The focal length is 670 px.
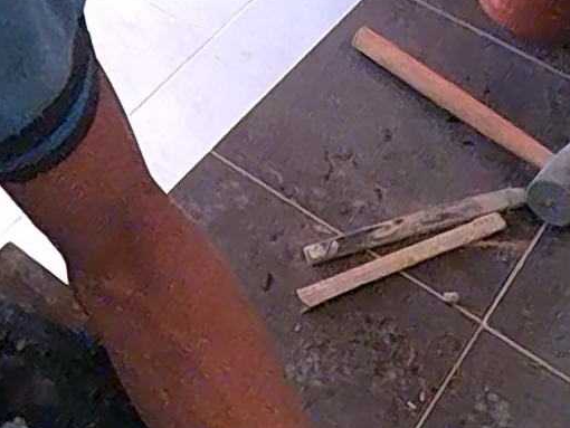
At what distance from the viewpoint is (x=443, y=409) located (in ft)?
1.72

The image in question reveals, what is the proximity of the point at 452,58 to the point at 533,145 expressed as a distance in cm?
20.3

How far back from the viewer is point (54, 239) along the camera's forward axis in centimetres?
32.5

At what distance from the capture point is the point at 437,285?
0.58 m

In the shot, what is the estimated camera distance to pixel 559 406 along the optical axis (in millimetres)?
529

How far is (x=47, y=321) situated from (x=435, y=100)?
42.8cm

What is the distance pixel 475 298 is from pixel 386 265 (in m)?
0.08

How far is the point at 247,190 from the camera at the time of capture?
631 millimetres

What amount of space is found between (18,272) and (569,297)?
448mm

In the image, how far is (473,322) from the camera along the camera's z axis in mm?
563

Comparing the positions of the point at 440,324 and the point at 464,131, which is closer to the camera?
the point at 440,324

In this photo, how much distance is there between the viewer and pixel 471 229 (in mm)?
597

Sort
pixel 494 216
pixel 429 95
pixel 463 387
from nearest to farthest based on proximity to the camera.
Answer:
1. pixel 463 387
2. pixel 494 216
3. pixel 429 95

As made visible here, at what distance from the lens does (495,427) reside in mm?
517

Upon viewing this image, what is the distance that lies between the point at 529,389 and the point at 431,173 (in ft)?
0.72

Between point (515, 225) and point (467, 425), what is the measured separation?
19.3cm

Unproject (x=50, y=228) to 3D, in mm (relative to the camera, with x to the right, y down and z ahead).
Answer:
(-110, 7, 322)

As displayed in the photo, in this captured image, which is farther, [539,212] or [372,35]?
[372,35]

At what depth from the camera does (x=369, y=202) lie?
61.6cm

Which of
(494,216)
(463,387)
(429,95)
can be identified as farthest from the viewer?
(429,95)

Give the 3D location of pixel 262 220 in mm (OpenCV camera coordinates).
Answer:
(-21, 6, 611)

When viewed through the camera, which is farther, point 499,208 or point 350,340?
point 499,208

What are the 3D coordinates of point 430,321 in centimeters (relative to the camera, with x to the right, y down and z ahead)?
(12.3, 9.1, 56.2)
